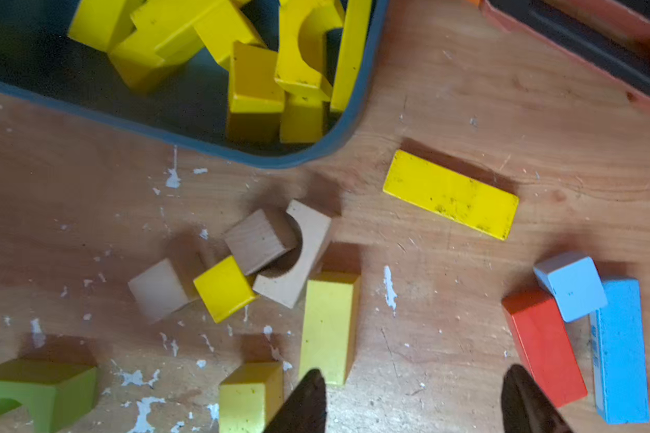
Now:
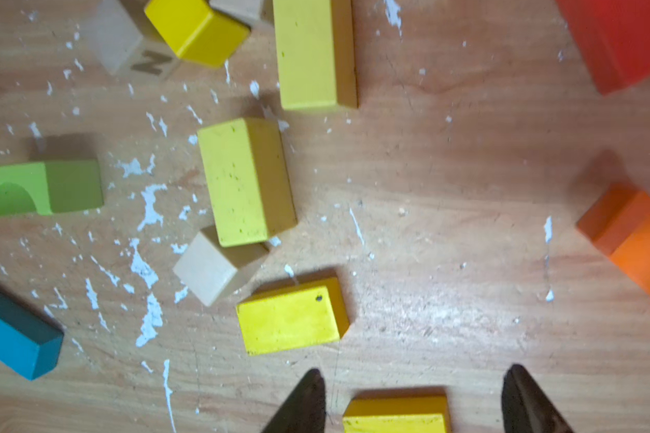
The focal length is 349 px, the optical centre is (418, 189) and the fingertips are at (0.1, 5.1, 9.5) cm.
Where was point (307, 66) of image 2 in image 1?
[325, 353]
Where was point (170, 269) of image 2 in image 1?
out of view
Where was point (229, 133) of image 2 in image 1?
[249, 394]
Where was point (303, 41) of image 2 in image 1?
[325, 335]
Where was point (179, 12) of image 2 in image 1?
[225, 290]
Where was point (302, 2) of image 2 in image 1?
[330, 307]
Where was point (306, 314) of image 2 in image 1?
out of view
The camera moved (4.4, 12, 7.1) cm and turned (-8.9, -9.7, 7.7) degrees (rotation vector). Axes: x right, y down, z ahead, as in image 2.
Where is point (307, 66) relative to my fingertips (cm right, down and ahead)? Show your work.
Match in image 1: (325, 353)
Lens distortion: small, but non-square pixels can throw off triangulation
Depth by eye ≈ 16.6 cm
Right of the camera ≈ -5.3 cm
Down from the camera ≈ -5.5 cm
Offset = (right, down, depth) - fingertips = (-5.3, -5.5, 16.6) - (0.1, 5.1, 9.5) = (-5.4, -10.6, 7.1) cm
Would the fingertips close on that exact spot? no
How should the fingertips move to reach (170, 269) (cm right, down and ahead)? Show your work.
Match in image 1: out of view, so can't triangulate
Depth by eye ≈ 22.7 cm
Right of the camera ≈ -16.2 cm
Down from the camera ≈ 4.9 cm
Offset = (right, down, depth) - fingertips = (-16.2, 4.9, 22.7) - (0.1, 5.1, 9.5) = (-16.3, -0.2, 13.2) cm
Would the fingertips close on that exact spot? no
